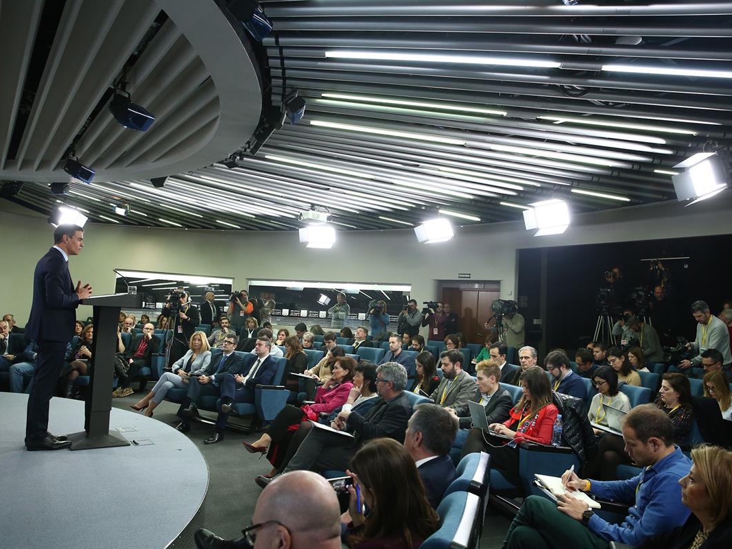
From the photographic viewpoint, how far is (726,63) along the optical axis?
137 inches

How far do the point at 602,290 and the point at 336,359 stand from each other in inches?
250

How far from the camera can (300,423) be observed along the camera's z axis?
14.7ft

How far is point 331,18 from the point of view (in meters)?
3.36

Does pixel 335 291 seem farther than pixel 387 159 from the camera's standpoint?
Yes

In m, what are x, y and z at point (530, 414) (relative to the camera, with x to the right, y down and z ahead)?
(1.16, 0.99, 3.78)

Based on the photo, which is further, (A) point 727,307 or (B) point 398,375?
(A) point 727,307

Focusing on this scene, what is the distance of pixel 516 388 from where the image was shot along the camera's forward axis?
472cm

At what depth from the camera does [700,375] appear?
6.06 meters

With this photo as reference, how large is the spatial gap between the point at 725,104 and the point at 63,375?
798cm

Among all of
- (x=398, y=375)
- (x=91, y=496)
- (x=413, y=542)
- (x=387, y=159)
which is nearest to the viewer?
(x=413, y=542)

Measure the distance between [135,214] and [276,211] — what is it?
3.64 metres

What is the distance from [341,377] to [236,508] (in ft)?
5.01

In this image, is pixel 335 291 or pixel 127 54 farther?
pixel 335 291

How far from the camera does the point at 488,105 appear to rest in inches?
180

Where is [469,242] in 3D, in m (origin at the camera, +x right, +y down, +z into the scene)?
(2.02, -0.62, 10.42)

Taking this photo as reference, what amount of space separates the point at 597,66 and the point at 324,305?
376 inches

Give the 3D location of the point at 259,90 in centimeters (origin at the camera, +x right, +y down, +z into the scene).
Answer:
(-83, -144, 425)

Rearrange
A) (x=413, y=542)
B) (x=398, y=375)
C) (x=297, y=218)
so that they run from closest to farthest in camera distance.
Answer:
1. (x=413, y=542)
2. (x=398, y=375)
3. (x=297, y=218)

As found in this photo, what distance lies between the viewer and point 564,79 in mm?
3713

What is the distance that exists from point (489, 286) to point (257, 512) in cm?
956

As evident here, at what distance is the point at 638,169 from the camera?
5.97m

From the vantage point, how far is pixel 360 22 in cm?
330
